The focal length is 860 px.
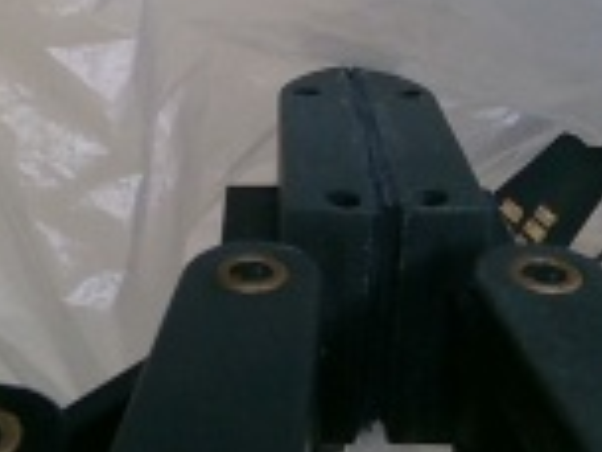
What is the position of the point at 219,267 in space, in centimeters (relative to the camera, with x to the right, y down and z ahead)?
(-0.7, 0.4, 8.0)

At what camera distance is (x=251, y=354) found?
6.9 centimetres

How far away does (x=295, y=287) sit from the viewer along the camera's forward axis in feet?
0.253

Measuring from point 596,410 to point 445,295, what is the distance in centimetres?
2.6

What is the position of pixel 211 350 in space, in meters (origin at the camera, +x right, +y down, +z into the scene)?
(-0.007, 0.010, 0.069)

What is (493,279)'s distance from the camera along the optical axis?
0.079m

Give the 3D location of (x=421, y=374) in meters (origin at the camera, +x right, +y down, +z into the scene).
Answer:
(0.012, 0.015, 0.089)

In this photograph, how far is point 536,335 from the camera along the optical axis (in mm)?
72

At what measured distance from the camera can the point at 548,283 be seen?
0.263ft

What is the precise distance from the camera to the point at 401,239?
0.088 meters

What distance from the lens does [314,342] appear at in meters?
0.070

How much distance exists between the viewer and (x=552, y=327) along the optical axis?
73mm

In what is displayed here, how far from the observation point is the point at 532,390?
0.067 metres
